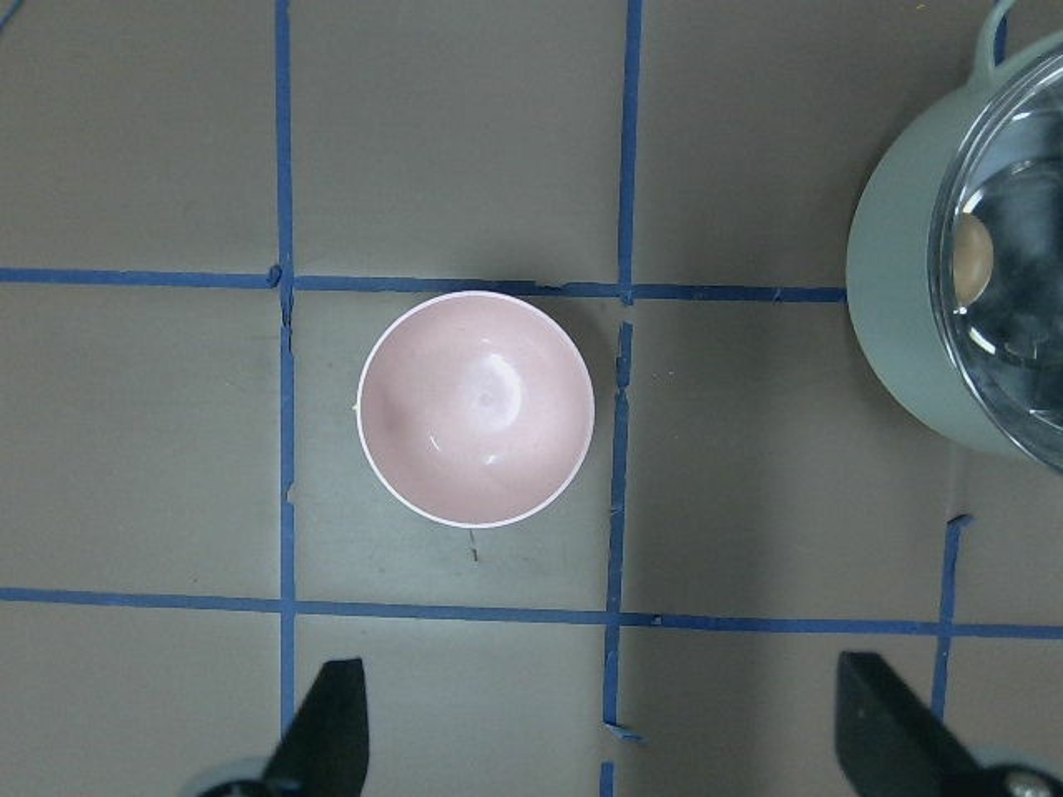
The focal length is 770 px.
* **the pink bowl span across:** 0.15 meters
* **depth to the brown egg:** 0.48 meters
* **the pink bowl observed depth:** 0.54 meters
